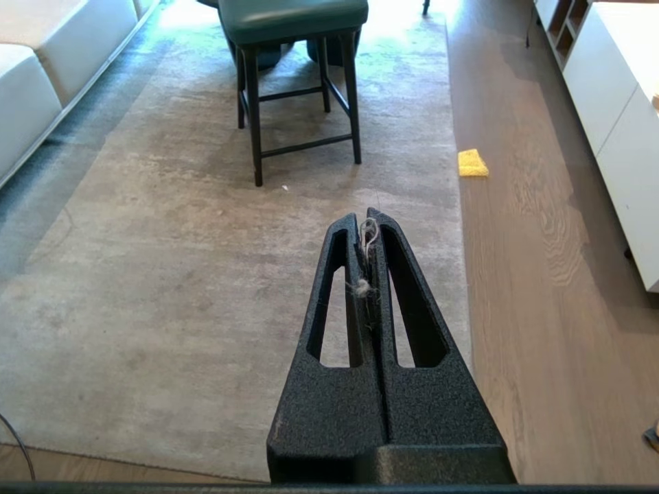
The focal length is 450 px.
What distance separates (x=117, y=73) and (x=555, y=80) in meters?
2.113

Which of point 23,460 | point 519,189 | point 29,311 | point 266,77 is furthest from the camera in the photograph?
point 266,77

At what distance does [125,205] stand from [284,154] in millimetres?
624

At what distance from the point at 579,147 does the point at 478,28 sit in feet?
3.388

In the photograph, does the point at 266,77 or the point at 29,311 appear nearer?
the point at 29,311

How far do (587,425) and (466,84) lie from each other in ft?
5.123

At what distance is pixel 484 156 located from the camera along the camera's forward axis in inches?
70.21

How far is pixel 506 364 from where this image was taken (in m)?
1.226

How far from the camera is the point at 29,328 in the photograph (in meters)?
1.290

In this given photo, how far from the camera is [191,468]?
1.061 m

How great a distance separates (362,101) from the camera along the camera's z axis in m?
2.014

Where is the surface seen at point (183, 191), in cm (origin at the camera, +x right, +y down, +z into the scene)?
(-54.1, -20.5, 165.0)

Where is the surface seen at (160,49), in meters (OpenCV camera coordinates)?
(-0.880, -1.033, 2.319)

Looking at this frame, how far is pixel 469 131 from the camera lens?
6.166 ft

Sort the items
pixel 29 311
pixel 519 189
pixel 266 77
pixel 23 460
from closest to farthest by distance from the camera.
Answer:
pixel 23 460 → pixel 29 311 → pixel 519 189 → pixel 266 77

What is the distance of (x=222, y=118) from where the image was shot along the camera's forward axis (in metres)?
1.933

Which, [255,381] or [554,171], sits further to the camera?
[554,171]

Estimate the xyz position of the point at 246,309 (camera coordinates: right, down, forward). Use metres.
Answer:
(-0.251, 0.186, 1.335)

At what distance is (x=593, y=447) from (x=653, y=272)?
0.505m

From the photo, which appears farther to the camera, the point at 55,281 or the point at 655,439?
the point at 55,281

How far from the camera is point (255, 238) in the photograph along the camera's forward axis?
1511 millimetres

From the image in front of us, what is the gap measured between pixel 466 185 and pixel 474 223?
0.623ft

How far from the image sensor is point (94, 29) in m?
1.846
